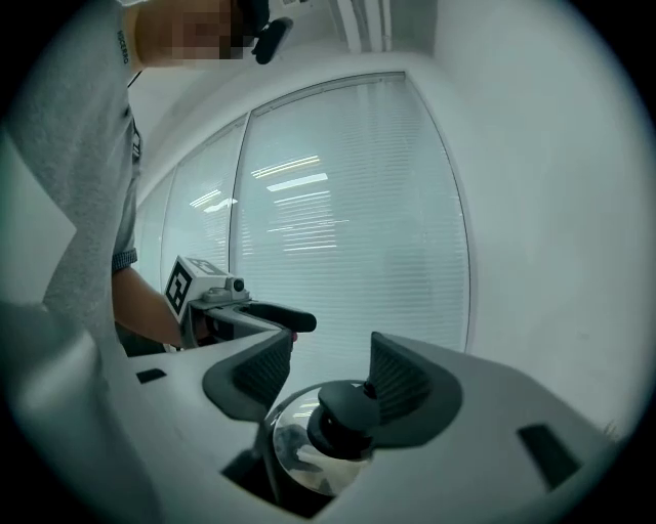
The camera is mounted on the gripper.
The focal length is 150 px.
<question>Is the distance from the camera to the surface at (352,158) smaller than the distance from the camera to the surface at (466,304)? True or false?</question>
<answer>False.</answer>
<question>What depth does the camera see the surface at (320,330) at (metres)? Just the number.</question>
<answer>0.590</answer>
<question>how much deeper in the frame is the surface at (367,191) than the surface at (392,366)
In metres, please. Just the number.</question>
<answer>0.501</answer>
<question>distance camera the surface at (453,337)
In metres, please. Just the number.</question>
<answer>0.455</answer>
